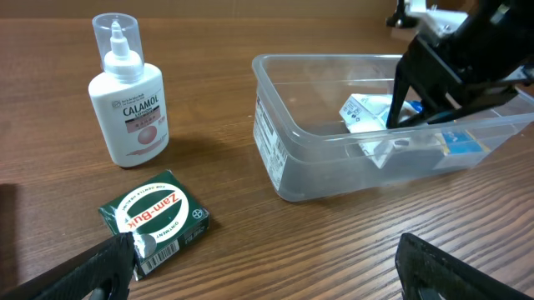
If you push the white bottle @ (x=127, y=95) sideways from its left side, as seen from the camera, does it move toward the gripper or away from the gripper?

toward the gripper

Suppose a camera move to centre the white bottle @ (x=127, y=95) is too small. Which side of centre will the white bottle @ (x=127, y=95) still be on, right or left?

left

